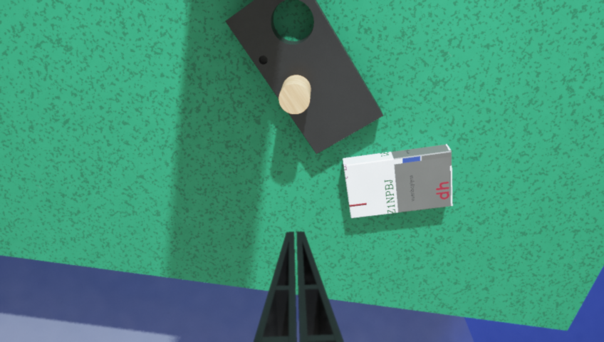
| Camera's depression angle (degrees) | 64° |
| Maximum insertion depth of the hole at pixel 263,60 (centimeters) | 0.8 cm |
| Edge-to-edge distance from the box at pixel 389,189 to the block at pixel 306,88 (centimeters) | 2.5 cm |
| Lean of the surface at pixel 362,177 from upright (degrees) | 90° |
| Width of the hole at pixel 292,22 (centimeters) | 3.8 cm |
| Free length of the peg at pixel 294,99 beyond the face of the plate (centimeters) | 3.3 cm |
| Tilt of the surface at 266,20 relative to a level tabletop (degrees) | 0° |
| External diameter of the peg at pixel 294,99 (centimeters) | 2.7 cm |
